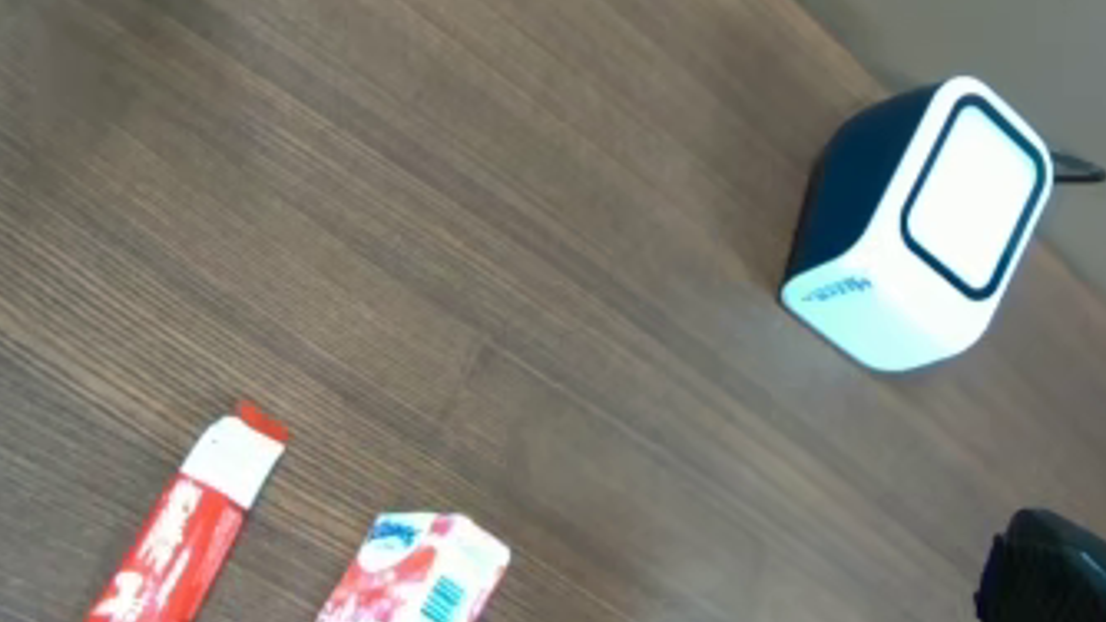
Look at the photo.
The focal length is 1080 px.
### Where is the white barcode scanner vertically in the frame compared to the long red packet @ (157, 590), up or down?
Up

### When the white barcode scanner is moved to the long red packet, does it go right or left in the photo?
Left

### Quick one: the white barcode scanner wider than 0.08 m? (Y/N)
Y

### If the robot picked up the white barcode scanner and carried it to the long red packet, would that object end up farther from the camera or closer to it than where it started?
Closer

